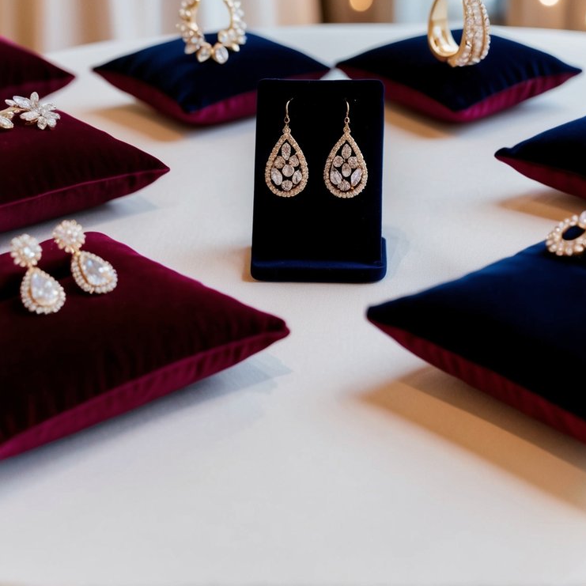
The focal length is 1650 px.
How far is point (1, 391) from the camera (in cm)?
57.0
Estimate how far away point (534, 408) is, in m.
0.585
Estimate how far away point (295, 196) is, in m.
0.700
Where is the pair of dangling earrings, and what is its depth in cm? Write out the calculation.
Position in the image: (80, 269)
Edge pixels: (17, 265), (112, 266)
Size in the image = sqrt((112 - 17)^2 + (266 - 265)^2) = 95 px
Real size ≈ 3.6 cm
Distance = focal length * real size / size in the image = 1650 * 3.6 / 95 = 62.5 cm
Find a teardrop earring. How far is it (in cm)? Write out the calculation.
Position in the image: (345, 165)
Edge pixels: (344, 198), (347, 100)
Size in the image = sqrt((347 - 344)^2 + (198 - 100)^2) = 98 px
Real size ≈ 4.2 cm
Distance = focal length * real size / size in the image = 1650 * 4.2 / 98 = 70.7 cm
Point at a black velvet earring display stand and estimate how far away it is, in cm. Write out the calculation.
Position in the image: (315, 210)
Edge pixels: (316, 281), (322, 83)
Size in the image = sqrt((322 - 316)^2 + (281 - 83)^2) = 198 px
Real size ≈ 8.4 cm
Distance = focal length * real size / size in the image = 1650 * 8.4 / 198 = 70.0 cm
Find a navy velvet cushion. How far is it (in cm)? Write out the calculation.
Position in the image: (459, 83)
Edge pixels: (337, 66), (579, 73)
Size in the image = sqrt((579 - 337)^2 + (73 - 66)^2) = 242 px
Real size ≈ 12.7 cm
Distance = focal length * real size / size in the image = 1650 * 12.7 / 242 = 86.6 cm
